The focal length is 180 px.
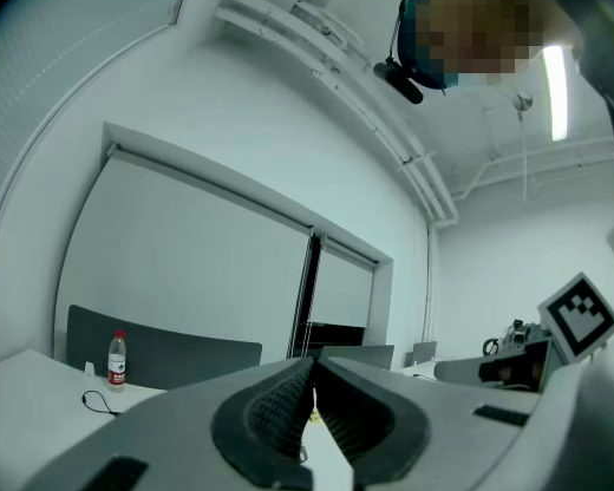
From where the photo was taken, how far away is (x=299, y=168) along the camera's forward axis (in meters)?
1.073

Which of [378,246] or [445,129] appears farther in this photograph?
[445,129]

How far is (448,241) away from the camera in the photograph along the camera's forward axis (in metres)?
2.221

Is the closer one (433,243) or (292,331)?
(292,331)

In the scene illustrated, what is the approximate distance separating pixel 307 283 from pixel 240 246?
1.749ft

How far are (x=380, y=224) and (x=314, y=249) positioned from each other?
2.149ft

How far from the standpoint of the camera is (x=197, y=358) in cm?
52.9

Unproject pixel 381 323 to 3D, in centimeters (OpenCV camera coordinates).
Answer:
(64.6, 66.5, 136.1)

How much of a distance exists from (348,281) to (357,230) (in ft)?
1.386

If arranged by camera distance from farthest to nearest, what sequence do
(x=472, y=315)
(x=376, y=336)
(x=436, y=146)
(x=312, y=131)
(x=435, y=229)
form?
(x=435, y=229) → (x=436, y=146) → (x=472, y=315) → (x=376, y=336) → (x=312, y=131)

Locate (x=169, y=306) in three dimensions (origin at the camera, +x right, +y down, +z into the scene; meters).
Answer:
(-0.623, 0.260, 0.657)

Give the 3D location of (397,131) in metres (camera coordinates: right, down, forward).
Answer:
(0.841, -1.098, 1.456)

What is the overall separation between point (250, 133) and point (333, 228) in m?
0.772

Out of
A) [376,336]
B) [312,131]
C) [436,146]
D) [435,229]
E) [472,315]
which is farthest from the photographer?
[435,229]

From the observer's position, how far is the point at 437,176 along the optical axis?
1691 mm

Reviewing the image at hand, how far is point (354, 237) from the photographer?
1.284m

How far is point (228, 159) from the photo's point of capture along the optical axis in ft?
2.672

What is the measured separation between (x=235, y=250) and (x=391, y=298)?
4.214ft

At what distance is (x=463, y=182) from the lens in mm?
2169

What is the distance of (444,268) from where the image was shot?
2127 millimetres

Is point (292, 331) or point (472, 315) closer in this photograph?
point (292, 331)

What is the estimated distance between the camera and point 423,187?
188.3 cm

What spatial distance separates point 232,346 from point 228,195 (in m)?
0.764
